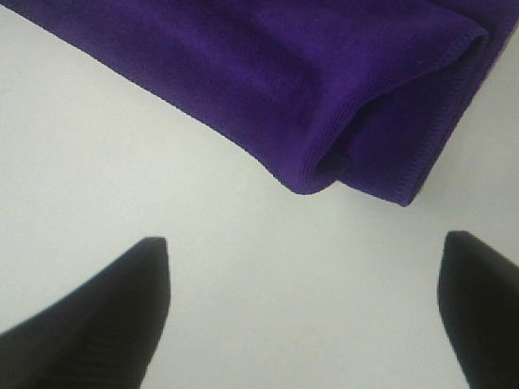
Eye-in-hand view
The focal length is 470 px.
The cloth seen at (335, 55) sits 21.5 cm from the camera.
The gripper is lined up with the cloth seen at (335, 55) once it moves 1.8 cm to the right and 3.5 cm up.
